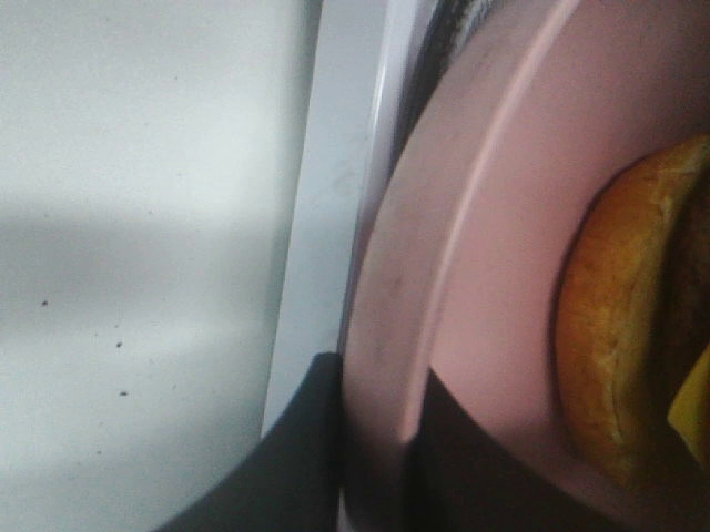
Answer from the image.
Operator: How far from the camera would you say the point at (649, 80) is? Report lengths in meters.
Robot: About 0.155m
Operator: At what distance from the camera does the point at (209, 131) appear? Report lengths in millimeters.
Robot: About 144mm
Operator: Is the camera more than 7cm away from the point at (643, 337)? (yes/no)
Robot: Yes
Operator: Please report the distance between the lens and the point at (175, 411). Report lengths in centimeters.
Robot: About 15.2cm
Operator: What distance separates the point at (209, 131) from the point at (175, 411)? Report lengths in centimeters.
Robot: About 7.6cm
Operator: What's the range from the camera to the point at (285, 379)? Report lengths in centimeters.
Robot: About 14.8cm
